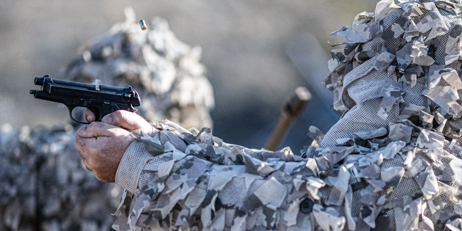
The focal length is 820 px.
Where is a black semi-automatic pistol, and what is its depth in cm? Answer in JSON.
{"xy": [87, 96], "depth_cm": 148.1}
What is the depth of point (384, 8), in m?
1.527
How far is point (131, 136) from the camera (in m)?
1.432
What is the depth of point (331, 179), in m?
1.366
